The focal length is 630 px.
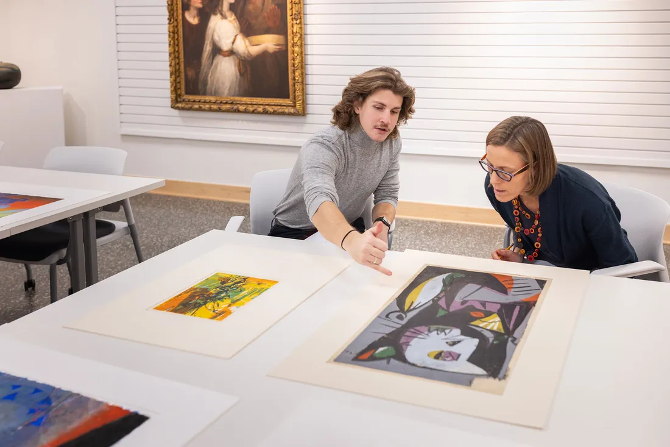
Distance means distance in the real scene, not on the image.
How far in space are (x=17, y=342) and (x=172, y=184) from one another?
4.66 metres

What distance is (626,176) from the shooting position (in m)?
4.52

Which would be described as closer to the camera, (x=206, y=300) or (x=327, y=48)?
(x=206, y=300)

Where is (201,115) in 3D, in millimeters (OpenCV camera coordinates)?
(-1174, -951, 5594)

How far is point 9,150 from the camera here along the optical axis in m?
5.30

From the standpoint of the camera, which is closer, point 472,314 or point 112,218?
point 472,314

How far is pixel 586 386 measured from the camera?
113cm

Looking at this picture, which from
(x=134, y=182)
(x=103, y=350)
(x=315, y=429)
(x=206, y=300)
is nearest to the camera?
(x=315, y=429)

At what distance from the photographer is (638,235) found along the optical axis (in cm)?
223

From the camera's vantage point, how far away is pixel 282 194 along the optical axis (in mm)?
2637

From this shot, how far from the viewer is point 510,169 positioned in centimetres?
193

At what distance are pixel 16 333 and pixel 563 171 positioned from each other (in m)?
1.60

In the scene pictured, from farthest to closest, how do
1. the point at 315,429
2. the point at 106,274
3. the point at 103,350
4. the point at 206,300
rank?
the point at 106,274, the point at 206,300, the point at 103,350, the point at 315,429

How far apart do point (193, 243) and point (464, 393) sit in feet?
3.86

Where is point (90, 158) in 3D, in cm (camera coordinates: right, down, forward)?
(-131, -35, 339)

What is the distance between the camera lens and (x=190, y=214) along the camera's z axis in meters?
5.17

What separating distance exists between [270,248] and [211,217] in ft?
10.6

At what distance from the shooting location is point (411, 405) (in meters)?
1.07

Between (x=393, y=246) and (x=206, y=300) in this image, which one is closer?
(x=206, y=300)

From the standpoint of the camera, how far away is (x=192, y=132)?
5.66 meters

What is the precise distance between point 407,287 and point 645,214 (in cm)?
111

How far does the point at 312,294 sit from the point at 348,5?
3763 millimetres

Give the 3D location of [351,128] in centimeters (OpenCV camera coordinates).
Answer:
(6, -35, 235)
